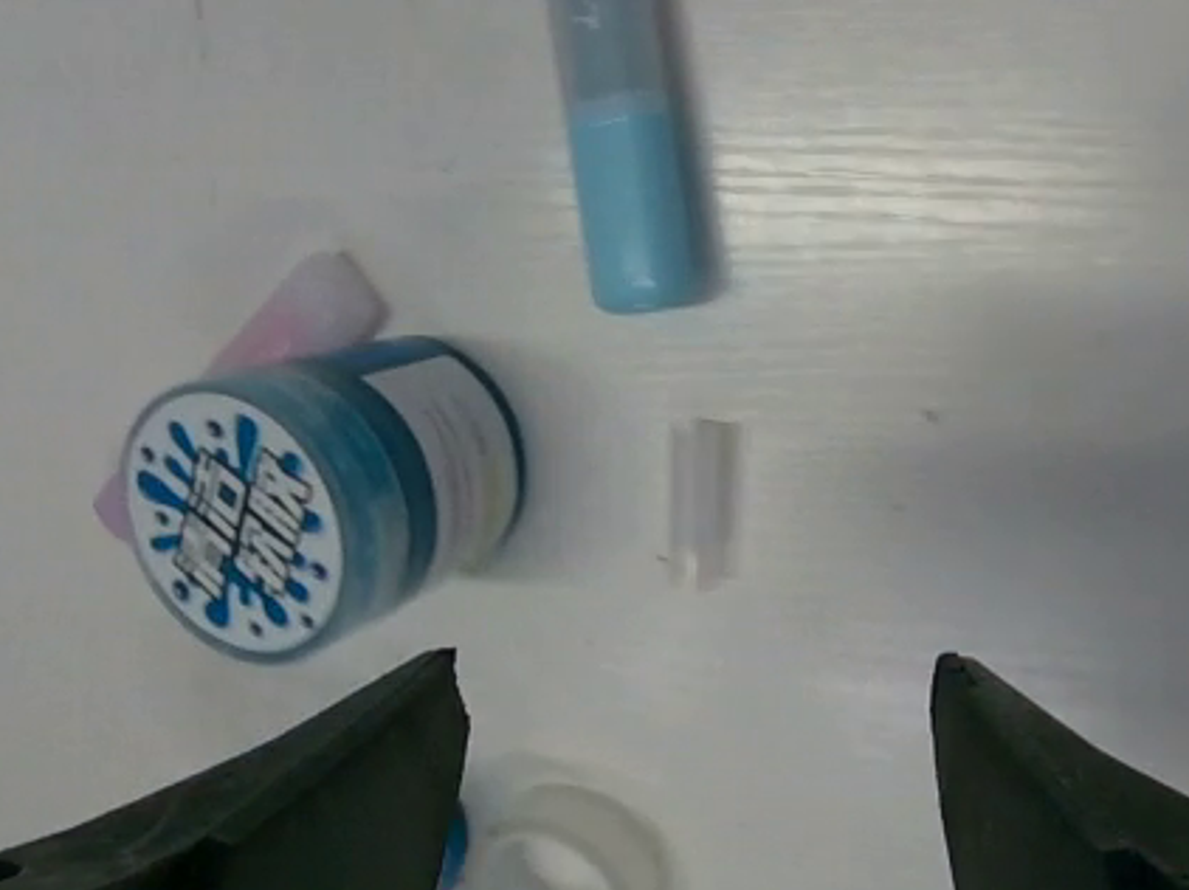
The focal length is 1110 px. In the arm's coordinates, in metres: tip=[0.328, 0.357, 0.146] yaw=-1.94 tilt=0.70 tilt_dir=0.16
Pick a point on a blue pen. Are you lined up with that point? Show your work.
Blue pen: pixel (629, 133)
Going straight down, the gripper lands at: (917, 495)
Error right in the image ≈ -0.061 m
Error up in the image ≈ 0.078 m
Image right, in the arm's axes = (cos(yaw), sin(yaw)) = (cos(-1.94), sin(-1.94)) = (-0.361, -0.933)
Image up, in the arm's axes = (-sin(yaw), cos(yaw)) = (0.933, -0.361)
Move = error right × image right + error up × image up = -0.061 × (-0.361, -0.933) + 0.078 × (0.933, -0.361) = (0.095, 0.029) m
New position = tip + move = (0.328, 0.357) + (0.095, 0.029) = (0.423, 0.386) m
Length of the move = √(0.095² + 0.029²) = 0.099 m
Lined up (within 0.02 m)? 0.099 ≥ 0.02, so no
